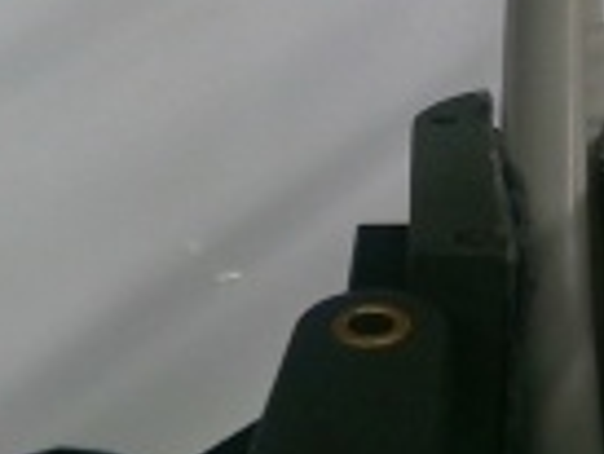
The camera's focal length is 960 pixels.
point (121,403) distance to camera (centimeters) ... 23.0
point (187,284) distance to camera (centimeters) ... 23.9
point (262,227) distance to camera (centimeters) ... 24.3
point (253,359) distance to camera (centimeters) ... 23.1
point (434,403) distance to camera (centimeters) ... 6.3
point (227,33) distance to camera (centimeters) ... 26.5
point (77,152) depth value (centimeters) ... 25.5
